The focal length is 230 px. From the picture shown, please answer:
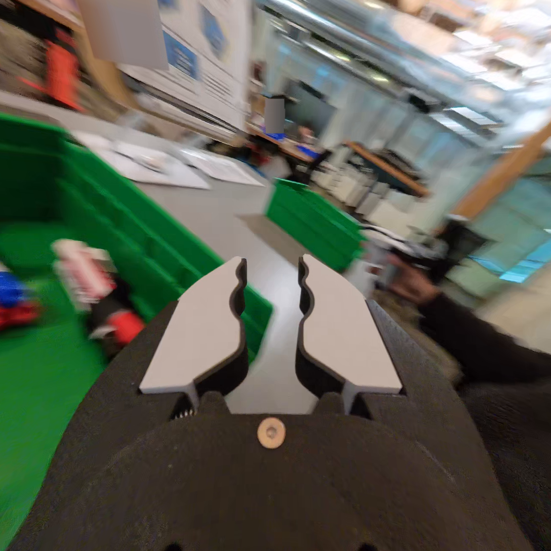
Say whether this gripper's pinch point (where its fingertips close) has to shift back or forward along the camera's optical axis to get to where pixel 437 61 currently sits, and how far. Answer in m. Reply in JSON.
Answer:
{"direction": "forward", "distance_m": 3.537}

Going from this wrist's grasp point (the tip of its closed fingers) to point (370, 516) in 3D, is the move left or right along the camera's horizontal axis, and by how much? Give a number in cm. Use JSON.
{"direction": "right", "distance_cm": 1.8}

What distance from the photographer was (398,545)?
0.04 m

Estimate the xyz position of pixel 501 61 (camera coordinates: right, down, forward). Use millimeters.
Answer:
(3193, -3015, 3262)

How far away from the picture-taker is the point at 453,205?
4839 mm

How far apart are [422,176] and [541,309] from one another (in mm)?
2662

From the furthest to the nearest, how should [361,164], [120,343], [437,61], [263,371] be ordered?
1. [437,61]
2. [361,164]
3. [263,371]
4. [120,343]

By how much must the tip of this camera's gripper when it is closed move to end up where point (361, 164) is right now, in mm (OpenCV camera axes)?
(755, -960, 1875)

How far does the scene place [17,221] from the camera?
0.25m

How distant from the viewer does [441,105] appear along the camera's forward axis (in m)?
4.26

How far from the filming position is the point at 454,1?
3.21 meters

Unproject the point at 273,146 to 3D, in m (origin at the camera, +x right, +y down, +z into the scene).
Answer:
(-0.029, -1.723, 3.080)

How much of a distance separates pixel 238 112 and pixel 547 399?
0.71 meters

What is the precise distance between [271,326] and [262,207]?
0.47 meters

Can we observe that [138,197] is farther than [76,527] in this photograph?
Yes

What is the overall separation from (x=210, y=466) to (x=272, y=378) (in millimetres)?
229

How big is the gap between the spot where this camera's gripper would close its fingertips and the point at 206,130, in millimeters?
442

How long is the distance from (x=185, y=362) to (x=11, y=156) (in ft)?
1.02

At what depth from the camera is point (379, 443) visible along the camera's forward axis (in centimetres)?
4.9

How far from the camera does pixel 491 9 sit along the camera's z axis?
2789 mm

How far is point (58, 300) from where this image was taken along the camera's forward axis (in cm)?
20.7

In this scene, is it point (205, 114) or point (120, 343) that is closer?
point (120, 343)

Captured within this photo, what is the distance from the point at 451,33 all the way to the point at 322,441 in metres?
5.67

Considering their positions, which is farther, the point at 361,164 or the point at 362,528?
the point at 361,164

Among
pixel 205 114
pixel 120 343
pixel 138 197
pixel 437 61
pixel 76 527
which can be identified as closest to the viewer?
pixel 76 527

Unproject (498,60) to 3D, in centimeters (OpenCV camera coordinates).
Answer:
(316.3, -304.9, 328.1)

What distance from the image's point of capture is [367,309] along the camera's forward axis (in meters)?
0.09
